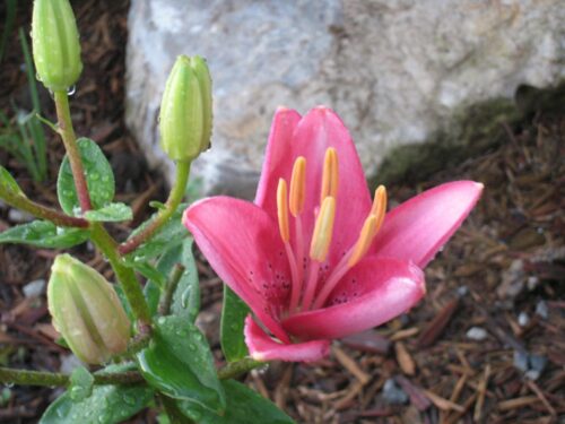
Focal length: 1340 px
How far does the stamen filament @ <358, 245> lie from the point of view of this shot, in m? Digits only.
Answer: 0.532
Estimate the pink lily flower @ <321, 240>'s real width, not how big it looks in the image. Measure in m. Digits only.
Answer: 0.112
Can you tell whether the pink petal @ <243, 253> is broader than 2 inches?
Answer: nope
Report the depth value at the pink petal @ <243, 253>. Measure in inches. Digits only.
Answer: 21.1
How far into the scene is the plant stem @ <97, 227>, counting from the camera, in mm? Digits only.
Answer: 538
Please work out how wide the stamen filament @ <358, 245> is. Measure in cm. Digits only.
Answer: 0.5
